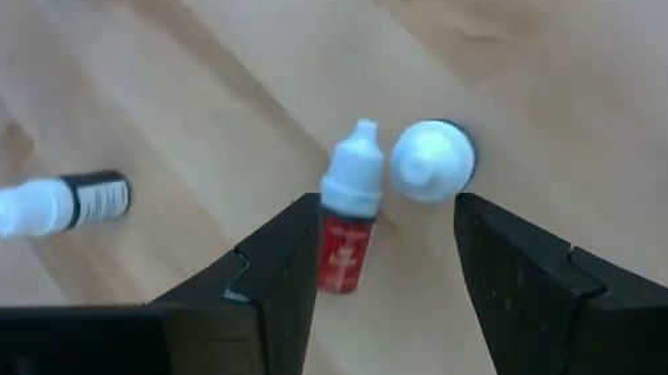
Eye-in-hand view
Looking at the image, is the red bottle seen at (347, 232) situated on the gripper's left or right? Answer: left
